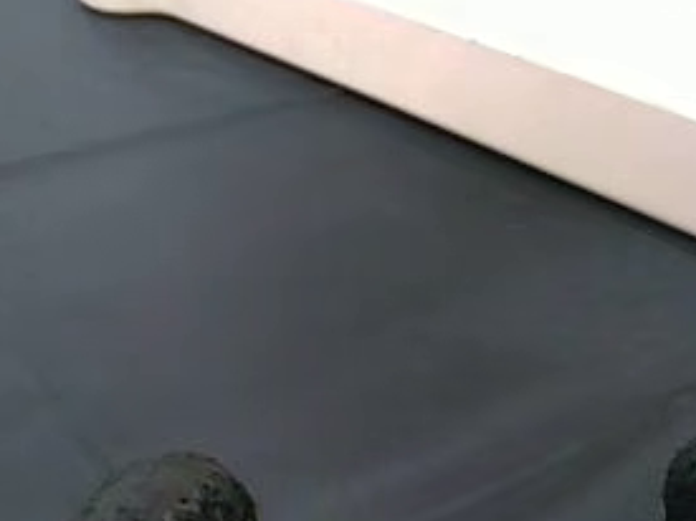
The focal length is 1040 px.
Next, the distance between the spot at 659,276 and the spot at 451,347. Give it in meters. A rough figure will do. Tell me briefly.
Close to 0.07 meters.
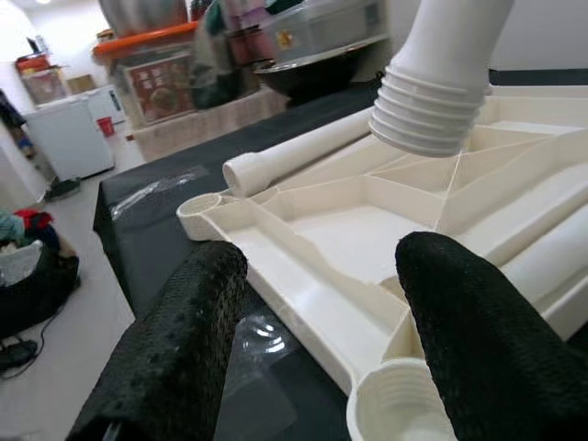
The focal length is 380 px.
Next, the distance between the spot at 472,51 and the spot at 119,77. Give it in meters. A rough figure will do. Tell me briefly.
Close to 1.23 meters.
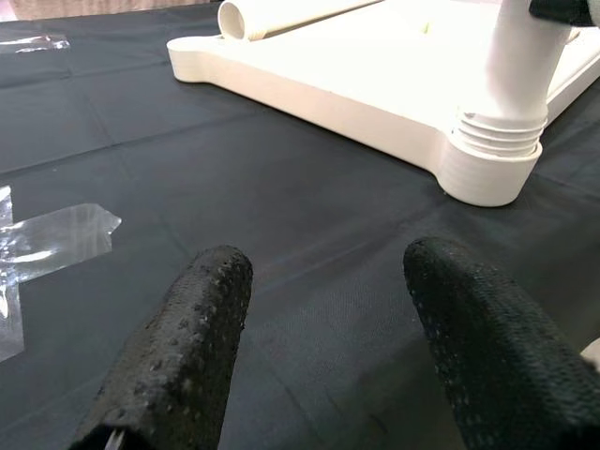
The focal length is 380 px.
Next, the distance between the spot at 196,71 and the spot at 283,187. Give it in meters. A rough figure will do. Tell me briefly.
Close to 0.22 meters.
